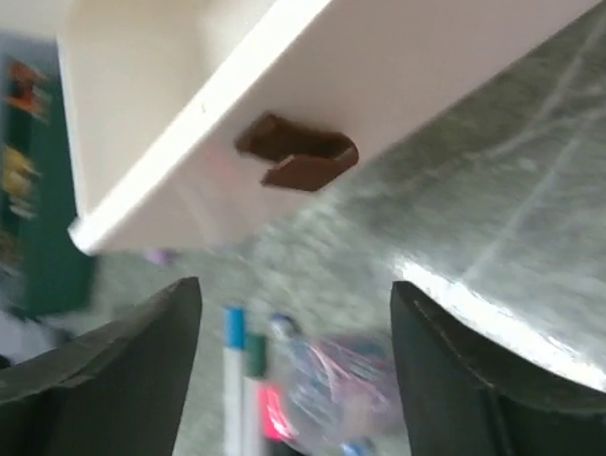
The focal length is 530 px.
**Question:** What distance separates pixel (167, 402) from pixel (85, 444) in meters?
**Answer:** Around 0.041 meters

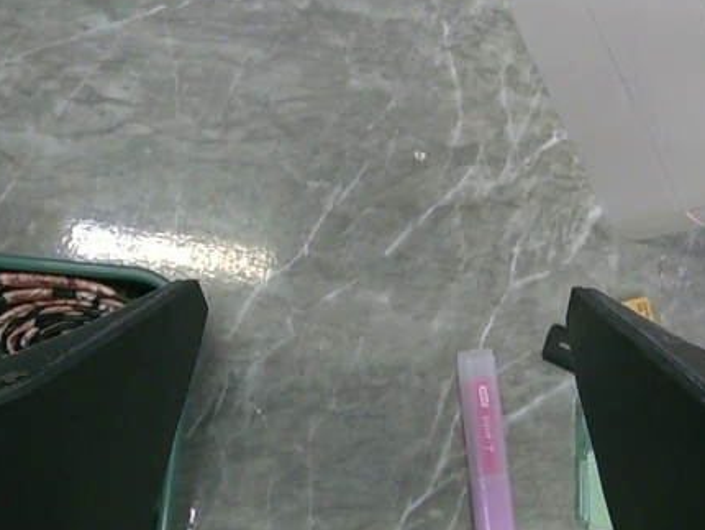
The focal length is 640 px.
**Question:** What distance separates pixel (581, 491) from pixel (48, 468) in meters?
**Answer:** Around 0.375 meters

